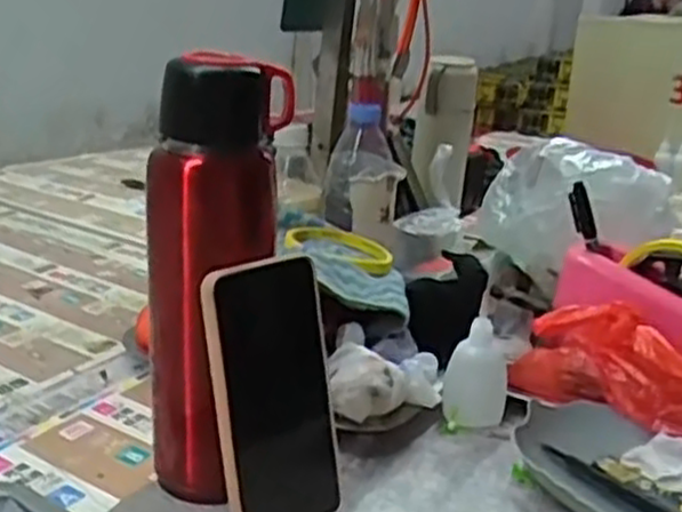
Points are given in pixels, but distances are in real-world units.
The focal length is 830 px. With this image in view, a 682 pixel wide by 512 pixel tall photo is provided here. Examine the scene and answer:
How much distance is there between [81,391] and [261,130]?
282 millimetres

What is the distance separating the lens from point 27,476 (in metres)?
0.533

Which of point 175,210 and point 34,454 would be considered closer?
point 175,210

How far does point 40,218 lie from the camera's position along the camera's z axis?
3.398 ft

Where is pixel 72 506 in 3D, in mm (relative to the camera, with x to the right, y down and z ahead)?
(-166, 155, 507)

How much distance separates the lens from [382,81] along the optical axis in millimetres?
832

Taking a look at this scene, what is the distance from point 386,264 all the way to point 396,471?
193 millimetres

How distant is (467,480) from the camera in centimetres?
55.6

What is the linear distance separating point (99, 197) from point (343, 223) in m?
0.470

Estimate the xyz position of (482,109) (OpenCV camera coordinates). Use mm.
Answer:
(309, -322, 1858)

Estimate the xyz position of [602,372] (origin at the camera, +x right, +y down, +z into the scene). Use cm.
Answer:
(18.3, 8.2, 60.2)

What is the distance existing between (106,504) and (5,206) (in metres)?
0.681

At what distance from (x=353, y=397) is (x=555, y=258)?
0.826 ft

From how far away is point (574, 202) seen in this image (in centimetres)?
67.7

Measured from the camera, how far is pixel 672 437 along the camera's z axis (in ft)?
1.847

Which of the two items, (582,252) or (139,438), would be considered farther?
(582,252)

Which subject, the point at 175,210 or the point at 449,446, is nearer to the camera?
the point at 175,210

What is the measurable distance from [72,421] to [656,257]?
18.12 inches

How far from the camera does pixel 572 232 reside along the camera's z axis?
0.698m

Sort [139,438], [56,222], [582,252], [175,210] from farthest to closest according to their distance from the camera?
[56,222] → [582,252] → [139,438] → [175,210]

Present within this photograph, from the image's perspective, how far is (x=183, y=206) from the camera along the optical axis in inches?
18.62

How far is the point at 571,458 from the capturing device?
1.865ft

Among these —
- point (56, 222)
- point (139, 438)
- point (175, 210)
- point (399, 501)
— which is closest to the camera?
point (175, 210)
